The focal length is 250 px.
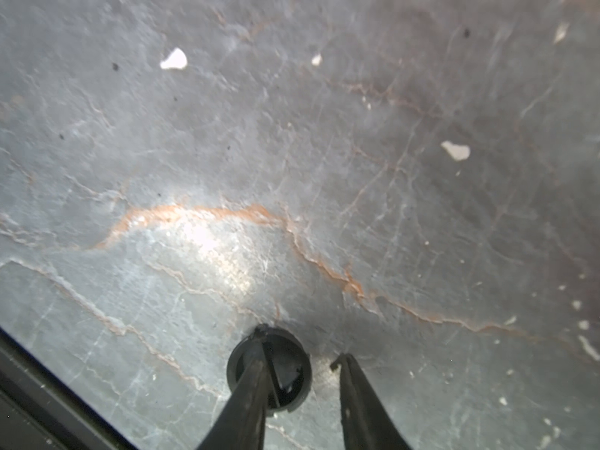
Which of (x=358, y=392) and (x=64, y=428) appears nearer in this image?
(x=358, y=392)

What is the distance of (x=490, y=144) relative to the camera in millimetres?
99

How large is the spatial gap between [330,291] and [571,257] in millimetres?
100

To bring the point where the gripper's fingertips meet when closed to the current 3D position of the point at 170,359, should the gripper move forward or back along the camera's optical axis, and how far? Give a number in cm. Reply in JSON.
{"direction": "forward", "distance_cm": 1.8}

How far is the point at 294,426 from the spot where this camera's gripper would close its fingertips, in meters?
0.04

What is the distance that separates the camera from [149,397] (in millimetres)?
116

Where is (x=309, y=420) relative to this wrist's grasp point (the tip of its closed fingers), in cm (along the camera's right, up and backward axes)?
(0.3, -3.2, -1.9)

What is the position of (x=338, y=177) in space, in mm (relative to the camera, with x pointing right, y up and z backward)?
(16, 18, -103)

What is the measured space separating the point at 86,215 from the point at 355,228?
114mm

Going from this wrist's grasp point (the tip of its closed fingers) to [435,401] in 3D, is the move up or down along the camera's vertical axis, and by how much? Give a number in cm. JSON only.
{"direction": "down", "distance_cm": 2.2}

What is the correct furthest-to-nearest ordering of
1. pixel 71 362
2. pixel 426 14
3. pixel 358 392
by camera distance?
pixel 71 362
pixel 426 14
pixel 358 392

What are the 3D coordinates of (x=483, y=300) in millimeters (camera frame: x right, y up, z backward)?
(78, -30, -106)

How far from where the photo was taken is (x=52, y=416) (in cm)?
11.8

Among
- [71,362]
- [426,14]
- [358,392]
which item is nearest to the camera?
[358,392]

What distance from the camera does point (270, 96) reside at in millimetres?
100

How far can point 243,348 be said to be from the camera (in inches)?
4.27

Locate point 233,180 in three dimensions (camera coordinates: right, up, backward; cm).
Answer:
(-2.8, 1.7, -10.4)

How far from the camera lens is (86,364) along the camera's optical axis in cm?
11.5

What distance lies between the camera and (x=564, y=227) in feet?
0.33

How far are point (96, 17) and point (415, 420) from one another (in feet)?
0.68

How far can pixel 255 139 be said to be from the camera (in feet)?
0.34

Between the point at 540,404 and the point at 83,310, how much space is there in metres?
0.20

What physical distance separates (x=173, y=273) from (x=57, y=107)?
0.08m

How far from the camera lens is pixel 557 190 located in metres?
0.10

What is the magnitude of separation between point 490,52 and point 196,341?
0.534ft

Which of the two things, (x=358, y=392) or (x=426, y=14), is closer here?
(x=358, y=392)

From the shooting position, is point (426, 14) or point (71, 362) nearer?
point (426, 14)
